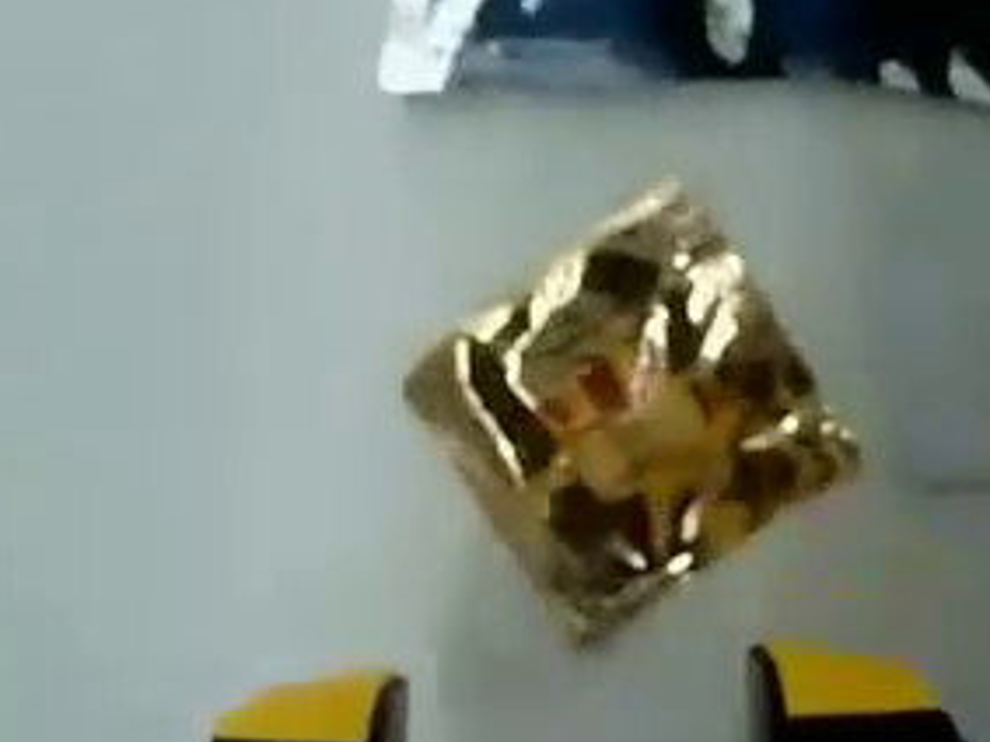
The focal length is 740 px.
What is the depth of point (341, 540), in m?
0.14
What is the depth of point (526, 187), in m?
0.14
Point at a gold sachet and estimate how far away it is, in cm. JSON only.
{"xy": [631, 414], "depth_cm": 13.0}
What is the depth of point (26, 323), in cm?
14.7
